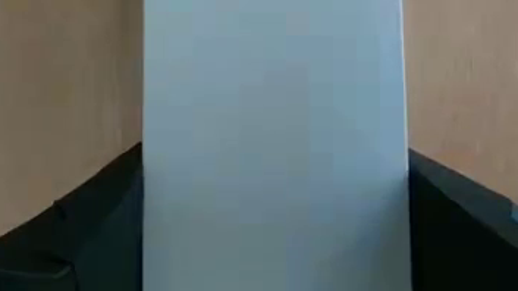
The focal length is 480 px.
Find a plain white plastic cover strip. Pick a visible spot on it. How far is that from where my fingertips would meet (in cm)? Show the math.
Where the fingertips would meet: at (284, 170), depth ≈ 10.9 cm
Plain white plastic cover strip: at (276, 181), depth ≈ 8.7 cm
Ahead = object depth − fingertip depth = 8.7 − 10.9 = -2.2 cm
Right of the fingertips ≈ -0.4 cm
Down from the fingertips ≈ -0.2 cm
Total distance = √(ahead² + right² + down²) = √((-2.2)² + (-0.4)² + (-0.2)²) = 2.2 cm
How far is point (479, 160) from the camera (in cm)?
14.0
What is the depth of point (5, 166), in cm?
14.9
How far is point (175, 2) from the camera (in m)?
0.10
